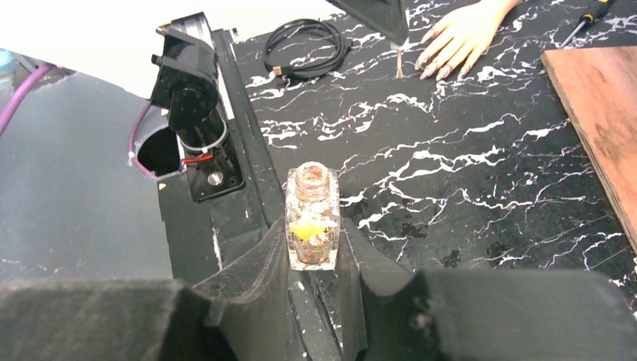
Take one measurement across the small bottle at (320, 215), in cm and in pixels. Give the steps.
True span ≈ 2.0 cm
Edges: (286, 215), (339, 215)
Span in the image = 339 - 286 = 53 px
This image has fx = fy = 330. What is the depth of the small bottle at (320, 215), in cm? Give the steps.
Distance = focal length · true span / span in the image = 330 · 2.0 / 53 = 12.5 cm
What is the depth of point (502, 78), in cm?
48.6
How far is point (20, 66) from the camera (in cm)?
57.8
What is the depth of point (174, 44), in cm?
35.1
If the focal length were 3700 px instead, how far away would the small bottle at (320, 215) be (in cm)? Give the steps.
Distance = focal length · true span / span in the image = 3700 · 2.0 / 53 = 139.6 cm
